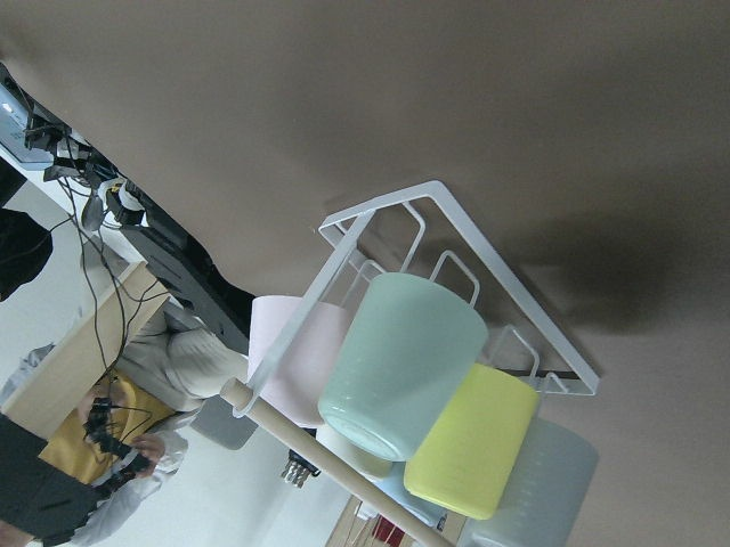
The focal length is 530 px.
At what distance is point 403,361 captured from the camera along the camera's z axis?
27.0 centimetres

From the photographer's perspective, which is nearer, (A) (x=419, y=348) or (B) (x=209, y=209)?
(A) (x=419, y=348)

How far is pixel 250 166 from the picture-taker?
443 mm

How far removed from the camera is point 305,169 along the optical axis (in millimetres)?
405

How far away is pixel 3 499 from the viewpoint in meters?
1.002

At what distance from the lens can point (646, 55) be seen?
0.219 metres

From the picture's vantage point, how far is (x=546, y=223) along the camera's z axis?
32.3 centimetres

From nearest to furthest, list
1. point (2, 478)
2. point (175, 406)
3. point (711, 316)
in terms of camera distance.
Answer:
1. point (711, 316)
2. point (2, 478)
3. point (175, 406)

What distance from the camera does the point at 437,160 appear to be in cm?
32.7

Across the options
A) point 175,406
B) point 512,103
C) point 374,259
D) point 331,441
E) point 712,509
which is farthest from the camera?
point 175,406

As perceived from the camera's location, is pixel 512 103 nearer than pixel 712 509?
Yes

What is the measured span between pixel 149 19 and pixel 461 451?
13.59 inches

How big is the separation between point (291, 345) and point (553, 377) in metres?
0.224

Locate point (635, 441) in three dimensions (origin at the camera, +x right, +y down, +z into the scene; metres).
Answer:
(0.244, 0.149, 0.478)

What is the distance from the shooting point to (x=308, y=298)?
1.129 ft

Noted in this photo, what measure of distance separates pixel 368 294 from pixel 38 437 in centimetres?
102.8

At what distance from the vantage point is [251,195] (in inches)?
18.81

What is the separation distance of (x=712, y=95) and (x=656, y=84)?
0.071ft

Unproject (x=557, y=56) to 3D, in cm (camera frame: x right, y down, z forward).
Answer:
(8.6, -9.9, 23.9)

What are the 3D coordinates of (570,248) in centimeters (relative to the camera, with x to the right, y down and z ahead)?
(12.7, -1.7, 32.9)

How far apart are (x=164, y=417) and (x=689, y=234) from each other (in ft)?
5.541

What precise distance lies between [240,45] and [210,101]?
0.247 feet

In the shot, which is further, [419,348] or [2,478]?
[2,478]
